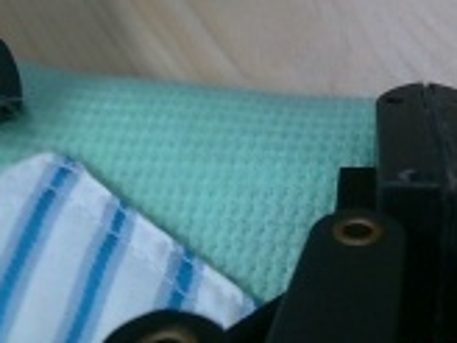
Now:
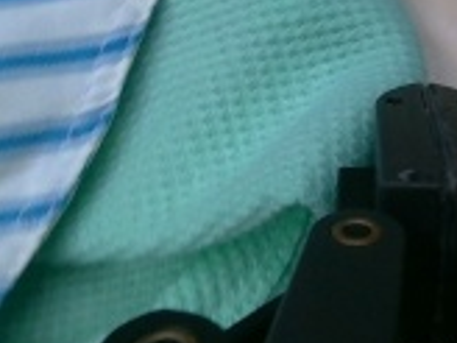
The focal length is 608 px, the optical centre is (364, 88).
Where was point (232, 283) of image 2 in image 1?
out of view
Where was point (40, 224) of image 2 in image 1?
out of view
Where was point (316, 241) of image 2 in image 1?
on the gripper
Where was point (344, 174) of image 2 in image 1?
on the gripper
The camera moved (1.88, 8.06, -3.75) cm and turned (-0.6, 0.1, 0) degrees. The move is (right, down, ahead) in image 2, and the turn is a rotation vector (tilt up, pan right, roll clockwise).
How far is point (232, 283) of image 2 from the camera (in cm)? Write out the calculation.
In image 1: out of view, so can't triangulate
Estimated depth ≈ 9.5 cm
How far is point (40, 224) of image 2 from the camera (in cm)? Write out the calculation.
In image 1: out of view, so can't triangulate
Estimated depth ≈ 10.1 cm
